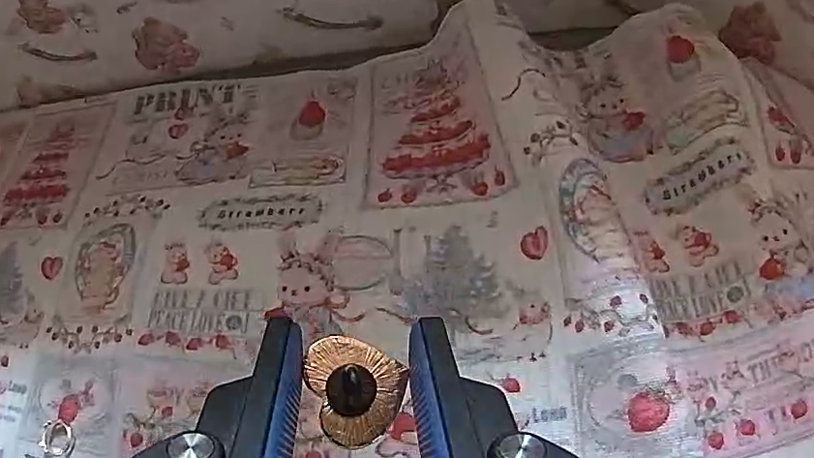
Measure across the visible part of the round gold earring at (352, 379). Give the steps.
Real size ≈ 2.2 cm
Opposite edges: (325, 434), (370, 344)
Size in the image = √((370 - 325)² + (434 - 344)²) = 101 px
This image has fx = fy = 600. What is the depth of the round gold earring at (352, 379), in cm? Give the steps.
Depth = focal length · real size / size in the image = 600 · 2.2 / 101 = 13.1 cm
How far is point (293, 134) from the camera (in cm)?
22.8
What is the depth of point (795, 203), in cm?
16.1
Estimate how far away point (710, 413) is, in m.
0.135
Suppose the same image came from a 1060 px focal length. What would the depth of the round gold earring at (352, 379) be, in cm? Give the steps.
Depth = focal length · real size / size in the image = 1060 · 2.2 / 101 = 23.1 cm
